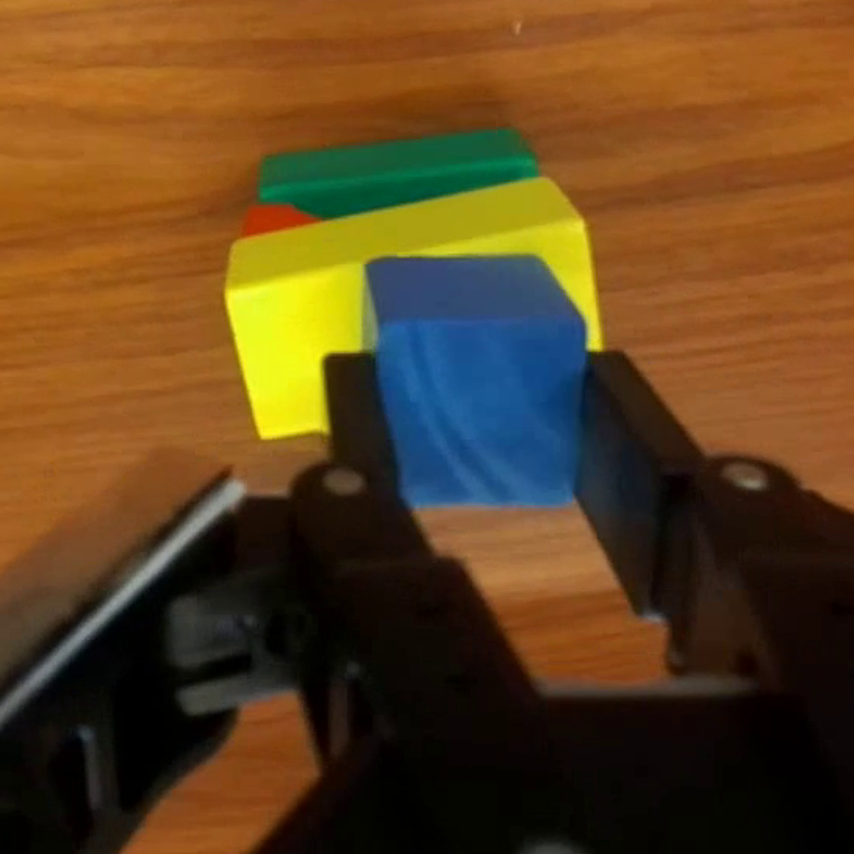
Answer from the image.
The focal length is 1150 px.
How wide is the blue block near (x=485, y=412) from the gripper's point of view?
A. 45 millimetres B. 28 millimetres
B
Estimate the camera's range to the blue block near (x=485, y=412).
A. 335 millimetres B. 705 millimetres C. 1487 millimetres D. 159 millimetres
D
